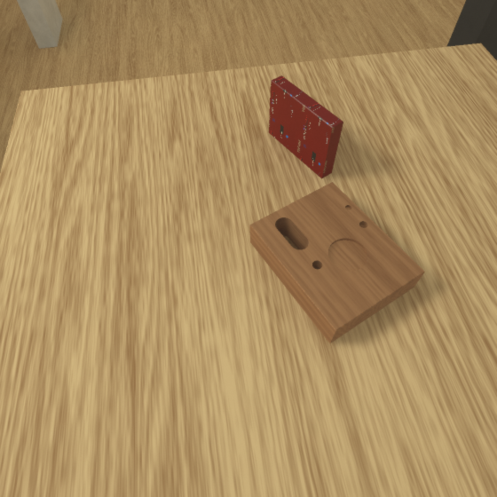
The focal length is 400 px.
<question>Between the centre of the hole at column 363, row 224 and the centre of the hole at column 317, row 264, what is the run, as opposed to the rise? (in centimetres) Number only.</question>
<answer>6.8</answer>
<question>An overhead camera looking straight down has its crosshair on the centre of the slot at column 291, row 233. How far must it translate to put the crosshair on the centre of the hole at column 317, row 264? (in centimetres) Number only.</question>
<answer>4.2</answer>
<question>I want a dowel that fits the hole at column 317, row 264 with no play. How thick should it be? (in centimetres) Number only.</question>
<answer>0.9</answer>
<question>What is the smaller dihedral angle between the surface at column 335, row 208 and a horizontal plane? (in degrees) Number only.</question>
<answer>0</answer>
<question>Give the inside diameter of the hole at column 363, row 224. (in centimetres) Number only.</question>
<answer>0.8</answer>
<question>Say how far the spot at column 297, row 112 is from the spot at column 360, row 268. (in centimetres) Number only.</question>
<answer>19.0</answer>
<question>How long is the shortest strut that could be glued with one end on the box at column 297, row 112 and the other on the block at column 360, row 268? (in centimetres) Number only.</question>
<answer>3.3</answer>
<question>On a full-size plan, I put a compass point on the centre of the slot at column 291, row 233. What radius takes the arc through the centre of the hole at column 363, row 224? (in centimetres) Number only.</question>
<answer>7.2</answer>
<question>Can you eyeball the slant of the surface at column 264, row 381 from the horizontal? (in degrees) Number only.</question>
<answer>0</answer>
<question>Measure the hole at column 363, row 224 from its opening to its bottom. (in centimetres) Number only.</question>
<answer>0.5</answer>
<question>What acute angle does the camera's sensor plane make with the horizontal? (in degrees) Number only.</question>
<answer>34</answer>
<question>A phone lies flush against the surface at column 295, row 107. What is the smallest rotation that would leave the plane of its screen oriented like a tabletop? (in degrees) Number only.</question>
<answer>90</answer>
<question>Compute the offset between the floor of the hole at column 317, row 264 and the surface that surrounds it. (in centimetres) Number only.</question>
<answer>1.1</answer>
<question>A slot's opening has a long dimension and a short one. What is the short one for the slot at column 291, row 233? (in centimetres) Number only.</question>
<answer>1.8</answer>
